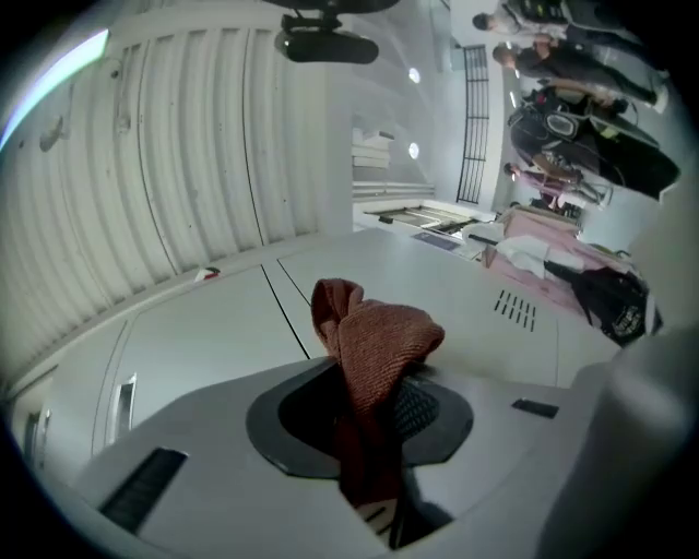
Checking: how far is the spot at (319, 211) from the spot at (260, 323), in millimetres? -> Best guess: 1274mm.
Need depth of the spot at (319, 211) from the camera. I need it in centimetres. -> Its depth is about 127.5cm.
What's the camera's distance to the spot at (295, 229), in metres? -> Close to 1.321m.
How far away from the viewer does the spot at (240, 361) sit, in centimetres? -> It's 12.0cm away.
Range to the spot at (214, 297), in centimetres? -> About 19.2cm.
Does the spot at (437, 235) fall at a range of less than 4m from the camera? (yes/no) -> Yes
